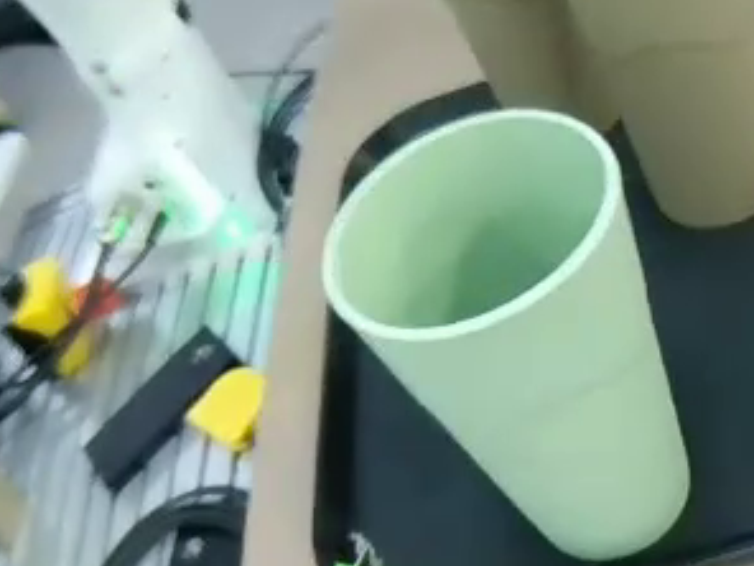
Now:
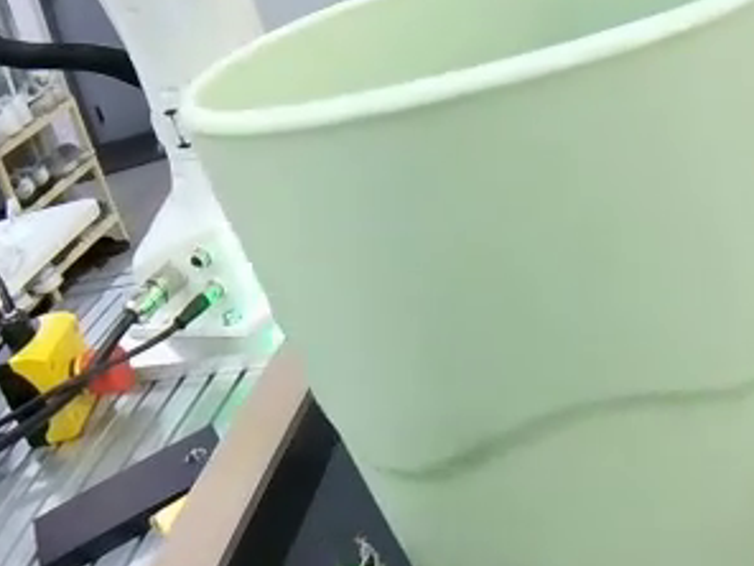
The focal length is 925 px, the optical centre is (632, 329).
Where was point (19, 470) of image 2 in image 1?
[45, 406]
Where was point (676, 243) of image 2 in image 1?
[584, 340]
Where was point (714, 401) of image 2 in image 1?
[611, 383]
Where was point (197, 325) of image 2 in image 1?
[163, 238]
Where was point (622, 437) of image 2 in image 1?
[574, 410]
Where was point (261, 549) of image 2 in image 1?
[334, 448]
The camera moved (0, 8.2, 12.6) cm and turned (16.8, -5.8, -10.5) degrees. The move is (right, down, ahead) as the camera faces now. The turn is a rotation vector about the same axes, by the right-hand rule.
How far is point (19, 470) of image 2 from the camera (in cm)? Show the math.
Match in image 1: (45, 406)
Lens distortion: too large to triangulate
Depth by eye ≈ 61.1 cm
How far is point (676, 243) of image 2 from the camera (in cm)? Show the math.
Match in image 1: (584, 340)
Lens distortion: small
With the camera's turn undone = (584, 340) rotated by (-16.8, 5.8, 10.5) degrees = (651, 618)
Disparity in y = 618 - 243 = 375 px
Pixels from centre = 618 - 329 = 289 px
Depth = (focal length × move down - pixels from centre × move ahead) / disparity = (925 × 8.2 - 289 × 12.6) / 375 = (7585 - 3641.4) / 375 = 3943.6 / 375 = 10.5 cm
